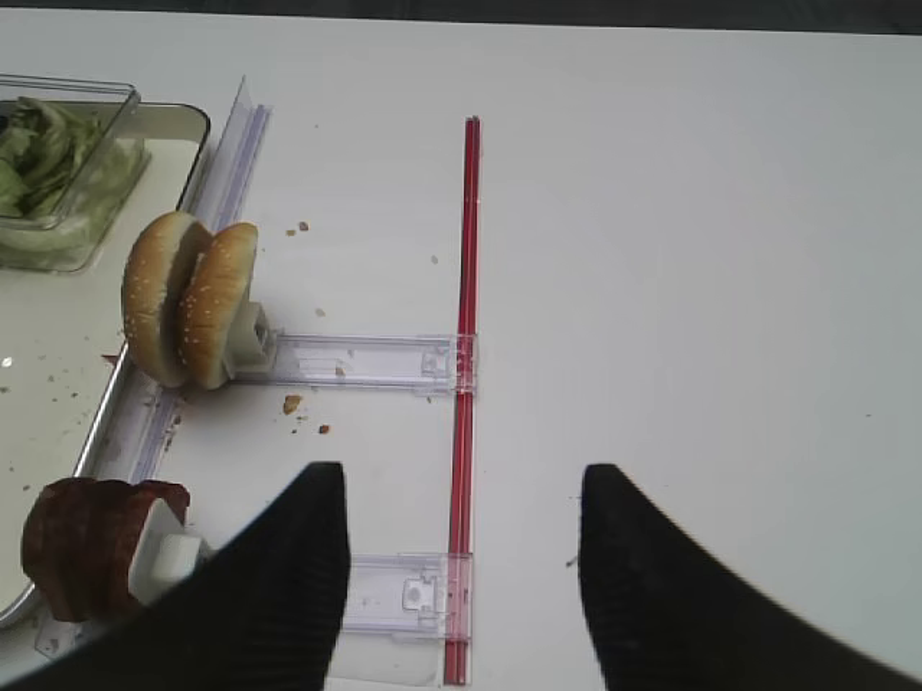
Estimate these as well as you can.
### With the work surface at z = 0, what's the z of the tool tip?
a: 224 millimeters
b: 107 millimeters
a

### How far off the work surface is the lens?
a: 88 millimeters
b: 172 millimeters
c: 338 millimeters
c

